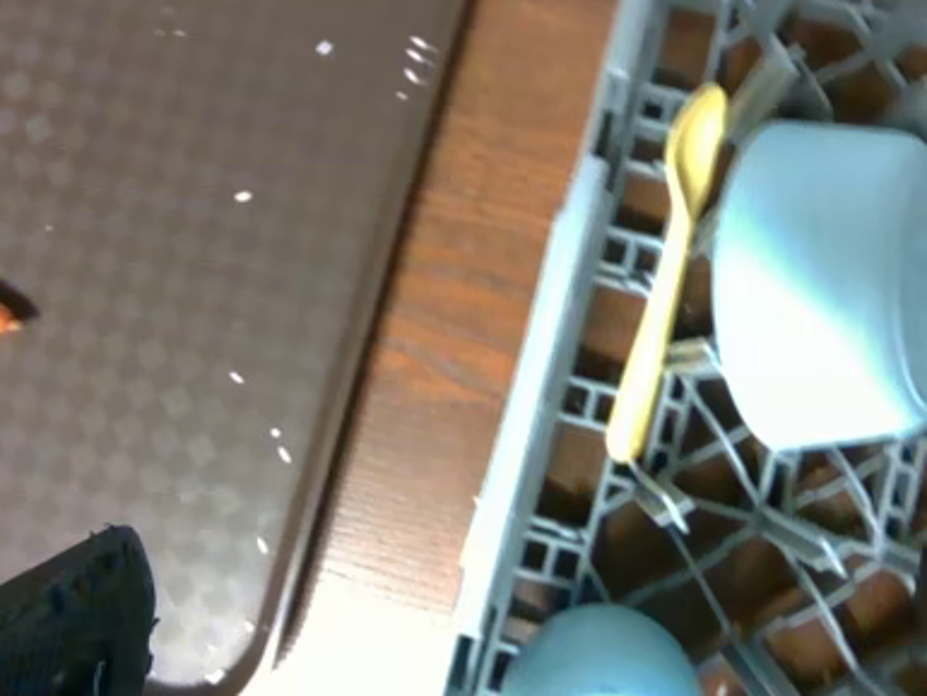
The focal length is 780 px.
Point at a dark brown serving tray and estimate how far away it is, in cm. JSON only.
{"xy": [111, 107], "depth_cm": 37.1}
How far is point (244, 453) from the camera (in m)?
0.351
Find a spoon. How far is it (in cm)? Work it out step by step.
Location: (697, 136)
Endpoints: (613, 456), (708, 85)
Size in pixels = √((708 - 613)² + (456 - 85)²) = 383 px
Physical size ≈ 15.8 cm
Depth = focal length · physical size / size in pixels = 780 · 15.8 / 383 = 32.2 cm
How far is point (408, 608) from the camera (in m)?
0.343
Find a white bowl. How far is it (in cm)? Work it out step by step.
Location: (841, 251)
Endpoints: (839, 126), (839, 441)
Size in pixels = 441 - 126 = 315 px
Physical size ≈ 10.1 cm
Depth = focal length · physical size / size in pixels = 780 · 10.1 / 315 = 25.0 cm
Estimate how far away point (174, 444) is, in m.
0.353
